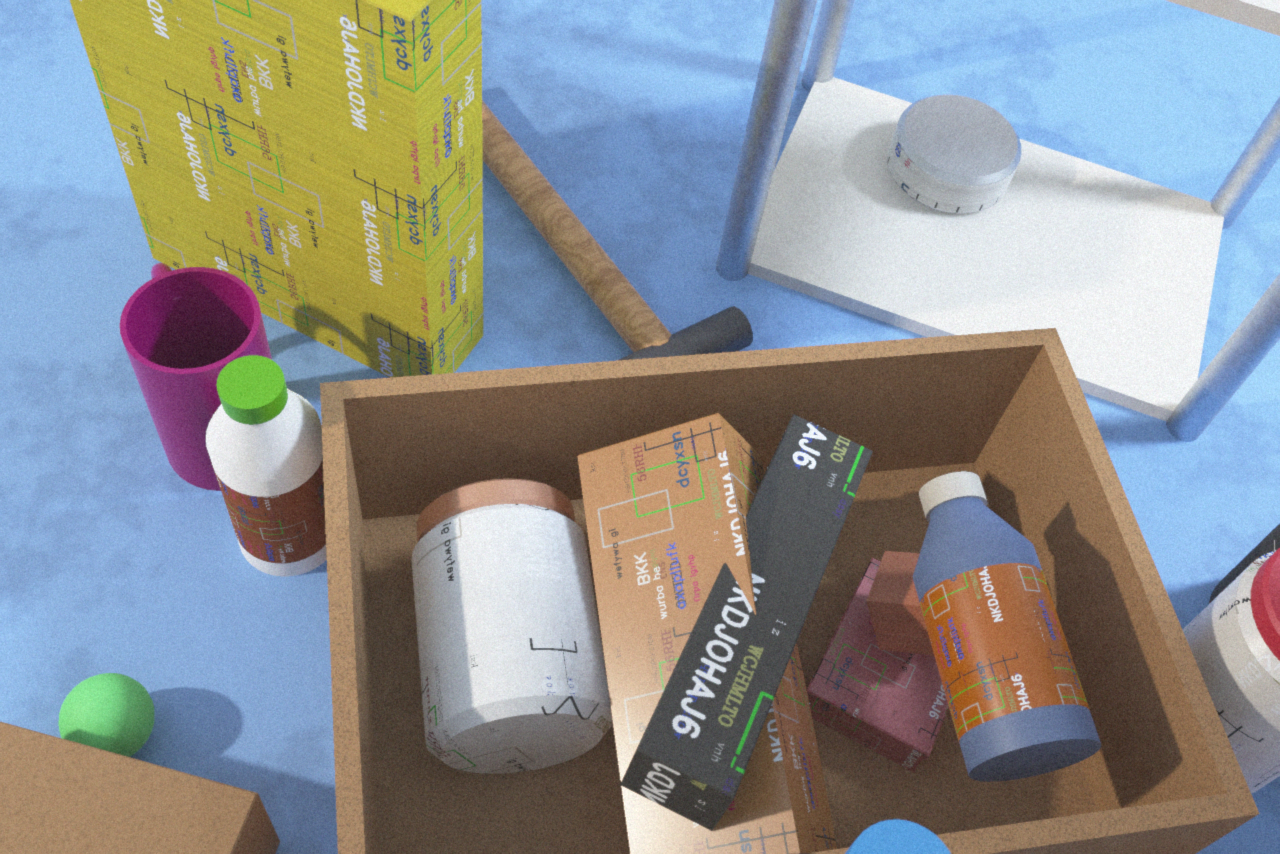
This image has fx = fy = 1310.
- Guess how far the point at (523,807) is from the lens. Measure in centimeters. No need to be exact. Write numbers in words.
- Sixty-four centimetres
- Nearer to camera: the point at (695,748), or the can @ (953,153)?
- The point at (695,748)
- How far away does the bottle @ (269,467) sit from the point where this was shot? Measure in centimeters. No need to be exact. Write numbers in words.
- Sixty-two centimetres
